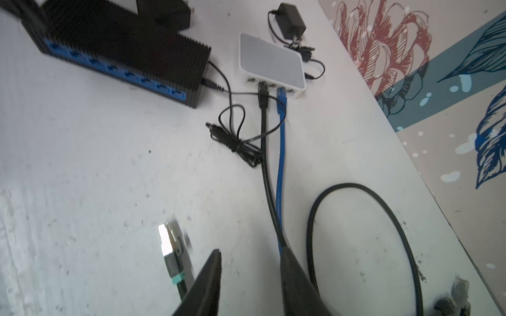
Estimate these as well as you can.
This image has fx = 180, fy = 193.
(1) Suppose the white switch near (271, 62) is rotated so it points at the plug near (168, 240). Does it then point left or right in the camera's view?
Solution: left
(2) To get the plug near (168, 240) farther from the gripper, should someone slide it left or right in the camera image?
Solution: left
(3) If a conveyor moved the black switch near (123, 54) sideways until it reached the gripper, would it carry the black switch near (123, 54) left or right in the camera image?
Solution: right
(4) Would a person facing the camera see the black switch near (123, 54) to the right of the white switch near (271, 62)?
Solution: yes
(5) If fog creeps into the image from the top edge, which of the white switch near (271, 62) or the plug near (168, 240) is swallowed first?
Solution: the white switch
